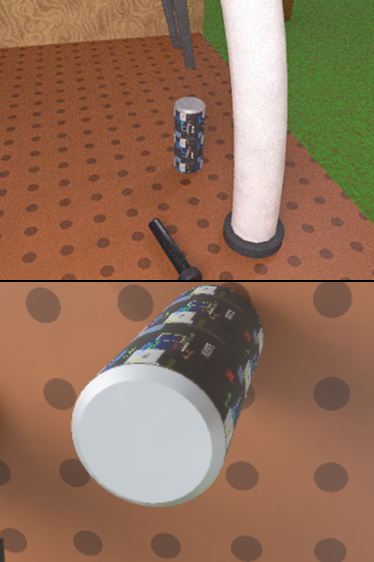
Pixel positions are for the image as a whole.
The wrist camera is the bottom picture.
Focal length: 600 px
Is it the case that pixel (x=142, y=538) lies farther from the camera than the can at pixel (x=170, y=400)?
Yes.
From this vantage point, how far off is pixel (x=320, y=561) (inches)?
Roughly 14.3 inches.
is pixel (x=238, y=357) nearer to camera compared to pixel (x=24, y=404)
Yes.
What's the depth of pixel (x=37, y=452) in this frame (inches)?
Roughly 14.7 inches.
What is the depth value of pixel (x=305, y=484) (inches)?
Roughly 13.6 inches.
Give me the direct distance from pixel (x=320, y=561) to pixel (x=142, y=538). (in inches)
Roughly 4.4 inches.
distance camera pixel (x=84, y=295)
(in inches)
Roughly 12.9 inches.
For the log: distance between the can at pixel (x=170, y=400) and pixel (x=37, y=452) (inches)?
Roughly 8.0 inches.
